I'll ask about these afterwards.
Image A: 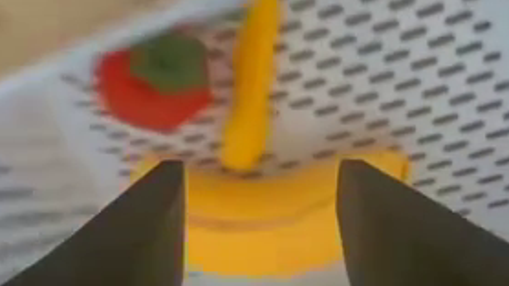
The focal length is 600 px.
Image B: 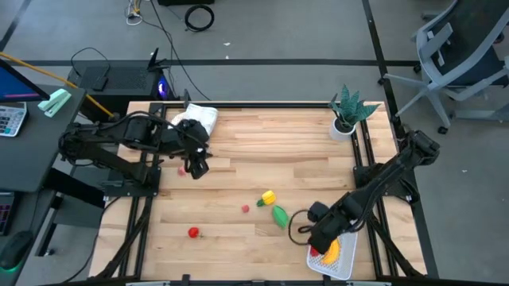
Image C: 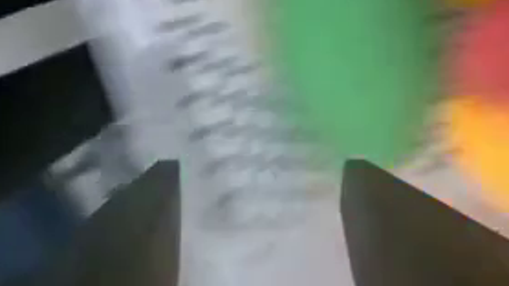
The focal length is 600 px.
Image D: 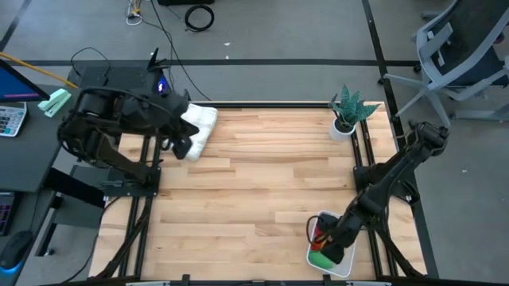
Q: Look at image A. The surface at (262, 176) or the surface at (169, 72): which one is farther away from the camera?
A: surface at (262, 176)
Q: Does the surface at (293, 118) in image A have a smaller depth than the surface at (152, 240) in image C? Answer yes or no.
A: no
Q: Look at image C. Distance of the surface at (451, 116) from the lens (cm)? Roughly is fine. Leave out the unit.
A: 18
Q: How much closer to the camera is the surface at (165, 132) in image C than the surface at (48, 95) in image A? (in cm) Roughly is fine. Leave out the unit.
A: 4
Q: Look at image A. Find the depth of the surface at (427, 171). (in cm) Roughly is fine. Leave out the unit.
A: 22
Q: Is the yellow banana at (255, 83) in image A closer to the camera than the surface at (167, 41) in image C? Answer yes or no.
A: no
